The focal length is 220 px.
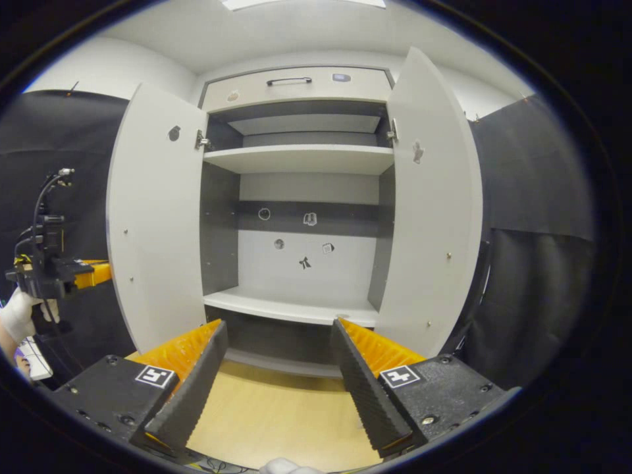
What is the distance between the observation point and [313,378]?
2.043 feet

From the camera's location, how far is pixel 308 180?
709 millimetres

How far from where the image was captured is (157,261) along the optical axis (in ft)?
1.039

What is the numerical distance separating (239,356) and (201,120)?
80.1 cm

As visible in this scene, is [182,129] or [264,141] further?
[264,141]

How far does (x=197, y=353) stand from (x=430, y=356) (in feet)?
0.790

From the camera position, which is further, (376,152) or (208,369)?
(376,152)

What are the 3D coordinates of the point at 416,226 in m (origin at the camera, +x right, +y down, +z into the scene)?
(0.161, -0.019, 0.309)

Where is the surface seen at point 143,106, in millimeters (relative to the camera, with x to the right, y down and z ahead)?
(-277, -266, 199)

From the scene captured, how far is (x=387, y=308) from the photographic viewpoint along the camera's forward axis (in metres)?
0.411

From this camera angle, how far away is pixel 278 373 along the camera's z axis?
0.631m

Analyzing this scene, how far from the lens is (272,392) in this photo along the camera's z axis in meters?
0.524

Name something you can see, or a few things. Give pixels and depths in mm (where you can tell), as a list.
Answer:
- grey shoe cabinet [301, 158]: 478 mm
- back panel [305, 260]: 750 mm
- dark handle [288, 81]: 385 mm
- wooden floor [275, 415]

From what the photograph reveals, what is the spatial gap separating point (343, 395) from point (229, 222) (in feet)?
2.629

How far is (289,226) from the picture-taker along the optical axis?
73.8 cm

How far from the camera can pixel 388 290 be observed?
427 millimetres

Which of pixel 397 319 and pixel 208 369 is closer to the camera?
pixel 208 369

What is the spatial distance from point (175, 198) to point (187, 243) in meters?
0.126
